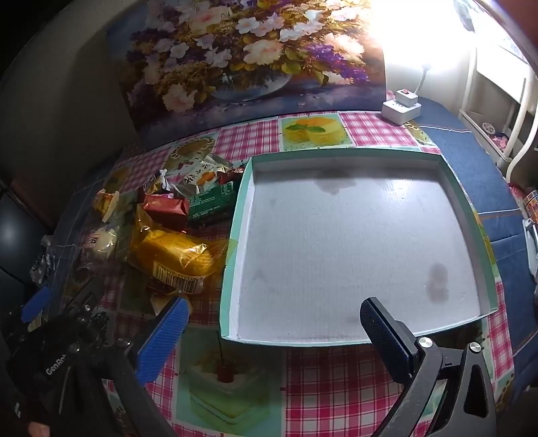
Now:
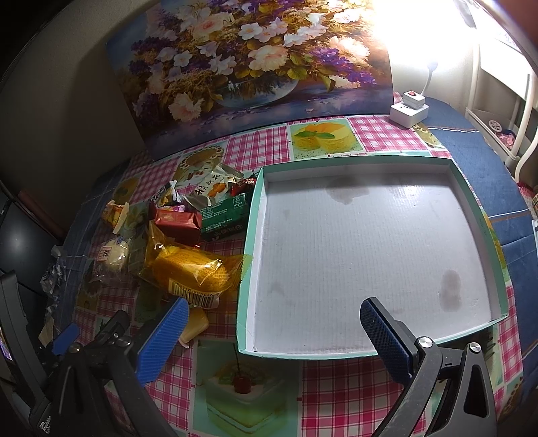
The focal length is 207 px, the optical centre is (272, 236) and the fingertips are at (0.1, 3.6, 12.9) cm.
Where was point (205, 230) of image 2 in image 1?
[193, 217]
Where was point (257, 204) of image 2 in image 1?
[244, 192]
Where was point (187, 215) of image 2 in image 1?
[175, 202]
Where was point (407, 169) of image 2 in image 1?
[396, 163]
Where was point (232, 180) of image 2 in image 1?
[221, 169]
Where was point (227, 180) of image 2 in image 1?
[217, 169]
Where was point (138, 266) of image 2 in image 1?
[125, 253]
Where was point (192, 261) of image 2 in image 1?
[177, 244]
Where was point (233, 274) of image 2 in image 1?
[217, 258]
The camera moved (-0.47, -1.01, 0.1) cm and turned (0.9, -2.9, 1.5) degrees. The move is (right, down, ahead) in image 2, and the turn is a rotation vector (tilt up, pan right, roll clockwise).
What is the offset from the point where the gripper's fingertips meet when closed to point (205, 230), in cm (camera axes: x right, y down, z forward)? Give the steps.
Match in image 1: (193, 217)
Lens distortion: small
Without the rotation = (193, 217) rotated by (-0.9, 2.9, -1.5) degrees = (204, 222)
Shift in y = 222 - 230 = -8 px, too small to triangulate
Depth by eye ≈ 25.2 cm
Right of the camera ≈ -8.4 cm
Down from the camera ≈ -0.8 cm
From the fingertips = (right, down, depth) - fingertips = (-8.4, -0.8, 25.2) - (0.1, 3.6, 12.9) = (-8.5, -4.4, 12.3) cm
Between the fingers? no
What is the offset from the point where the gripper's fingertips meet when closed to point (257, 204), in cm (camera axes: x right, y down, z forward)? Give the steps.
Match in image 1: (244, 192)
Lens distortion: small
Without the rotation = (244, 192) rotated by (-0.9, 2.9, -1.5) degrees = (254, 196)
Shift in y = 196 - 204 = -8 px, too small to triangulate
Depth by eye ≈ 25.1 cm
Right of the camera = (x - centre x) * depth / focal length = (257 - 272) * 25.1 / 207 = -1.8 cm
Down from the camera = (y - centre y) * depth / focal length = (204 - 236) * 25.1 / 207 = -3.9 cm
From the fingertips = (right, down, depth) - fingertips = (-1.8, -3.9, 25.1) - (0.1, 3.6, 12.9) = (-1.9, -7.5, 12.2) cm
Between the fingers? no
